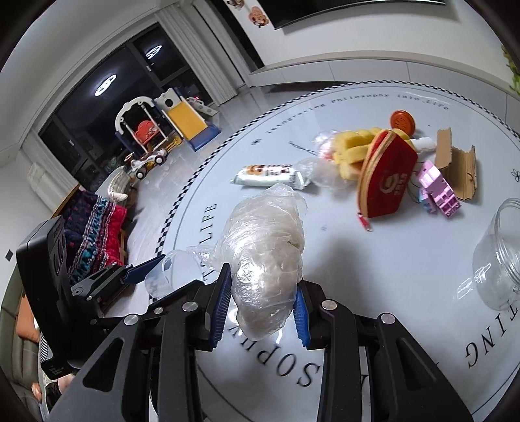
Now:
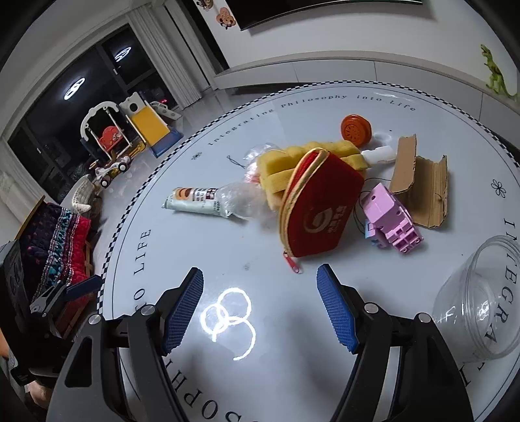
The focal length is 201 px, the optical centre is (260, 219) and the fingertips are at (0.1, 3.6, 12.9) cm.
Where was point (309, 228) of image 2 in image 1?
[383, 189]
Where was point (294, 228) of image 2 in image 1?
[373, 187]
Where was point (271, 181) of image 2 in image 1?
[349, 154]
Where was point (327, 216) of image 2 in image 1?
[395, 180]
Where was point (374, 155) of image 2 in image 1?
[419, 144]
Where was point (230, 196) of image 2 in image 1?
[311, 167]
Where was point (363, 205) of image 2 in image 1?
[417, 175]
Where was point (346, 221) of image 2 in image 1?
[405, 189]
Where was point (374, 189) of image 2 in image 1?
[424, 164]
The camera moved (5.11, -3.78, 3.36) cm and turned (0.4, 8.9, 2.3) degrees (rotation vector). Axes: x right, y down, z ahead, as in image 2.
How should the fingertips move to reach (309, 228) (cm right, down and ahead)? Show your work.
In image 1: (383, 189)
Lens distortion: too large to triangulate
Depth by eye ≈ 14.2 cm
Right of the camera ≈ 3.6 cm
Down from the camera ≈ 0.7 cm
Offset = (right, down, depth) − fingertips = (3.6, 0.7, 14.2) − (0.1, 3.6, 12.9) = (3.5, -2.9, 1.3) cm
Is that point where the fingertips would close? no
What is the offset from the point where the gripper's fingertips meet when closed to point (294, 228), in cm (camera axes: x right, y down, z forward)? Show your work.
In image 1: (373, 187)
Lens distortion: too large to triangulate
Depth by eye ≈ 14.0 cm
Right of the camera ≈ 2.5 cm
Down from the camera ≈ 0.7 cm
Offset = (right, down, depth) − fingertips = (2.5, 0.7, 14.0) − (0.1, 3.6, 12.9) = (2.4, -2.9, 1.1) cm
Is that point where the fingertips would close? no
